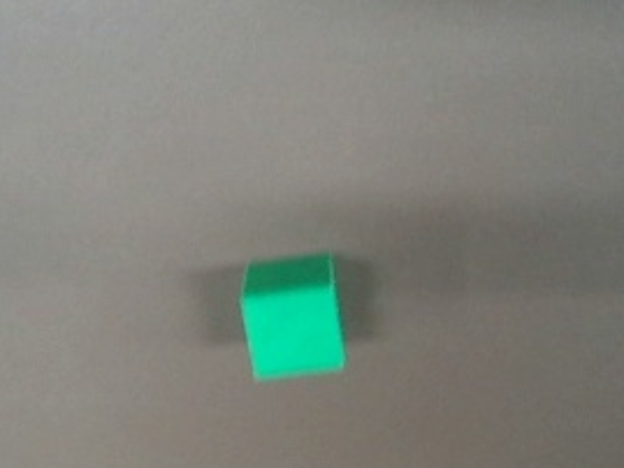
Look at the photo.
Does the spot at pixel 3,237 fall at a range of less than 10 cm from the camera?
no
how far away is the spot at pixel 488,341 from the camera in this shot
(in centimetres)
33.5 cm
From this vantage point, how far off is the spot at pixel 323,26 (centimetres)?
29.5 cm
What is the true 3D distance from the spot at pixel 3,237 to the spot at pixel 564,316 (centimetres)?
20.6 cm
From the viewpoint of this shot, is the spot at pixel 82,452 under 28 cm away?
no
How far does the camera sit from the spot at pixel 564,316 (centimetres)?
33.1 cm
